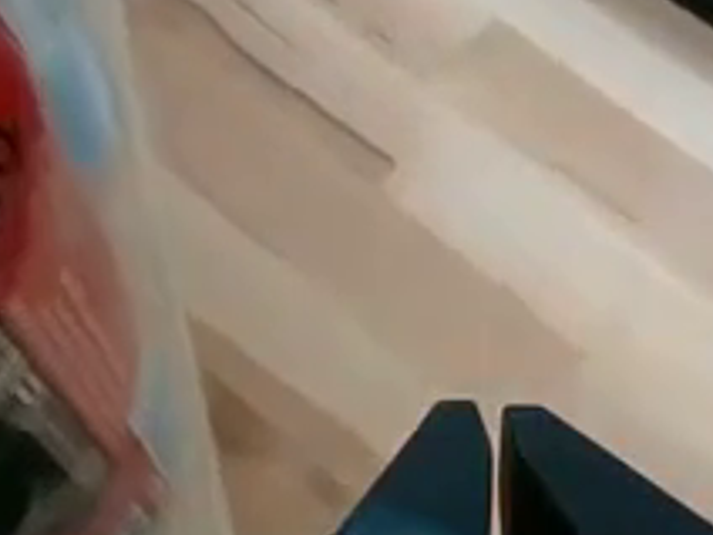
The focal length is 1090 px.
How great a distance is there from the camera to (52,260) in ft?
0.383

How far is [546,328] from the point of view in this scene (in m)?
0.375

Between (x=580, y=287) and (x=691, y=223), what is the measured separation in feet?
0.161

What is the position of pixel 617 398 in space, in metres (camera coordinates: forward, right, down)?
(0.364, 0.088, 0.044)

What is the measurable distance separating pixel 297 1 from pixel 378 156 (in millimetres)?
76

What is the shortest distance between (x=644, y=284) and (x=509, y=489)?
0.986 ft

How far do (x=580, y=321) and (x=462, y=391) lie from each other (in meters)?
0.049

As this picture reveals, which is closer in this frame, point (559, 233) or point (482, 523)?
point (482, 523)

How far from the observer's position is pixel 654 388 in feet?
1.199

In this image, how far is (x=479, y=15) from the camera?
16.87 inches

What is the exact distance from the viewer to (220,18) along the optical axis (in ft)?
1.408

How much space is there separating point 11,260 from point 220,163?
0.298 metres

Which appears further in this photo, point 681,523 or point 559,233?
point 559,233

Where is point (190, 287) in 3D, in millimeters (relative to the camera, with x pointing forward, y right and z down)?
(384, -57, 7)

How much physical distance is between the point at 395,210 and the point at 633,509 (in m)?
0.317

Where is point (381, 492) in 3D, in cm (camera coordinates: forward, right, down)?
(8.3, 0.2, 1.7)

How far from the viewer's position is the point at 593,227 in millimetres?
390

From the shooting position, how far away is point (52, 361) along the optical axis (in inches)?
4.76

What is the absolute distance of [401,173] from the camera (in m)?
0.400

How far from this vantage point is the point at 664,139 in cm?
40.5
